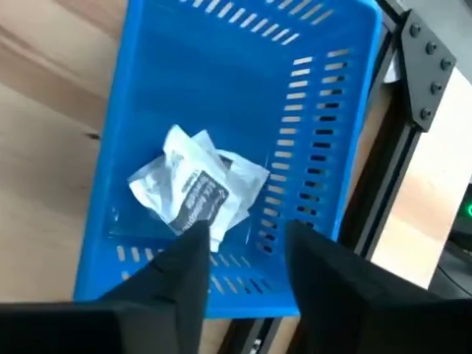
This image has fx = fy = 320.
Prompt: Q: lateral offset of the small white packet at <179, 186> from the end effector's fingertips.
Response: Left: 3.1 centimeters.

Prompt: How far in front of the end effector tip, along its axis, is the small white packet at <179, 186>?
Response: Approximately 5.0 centimeters.

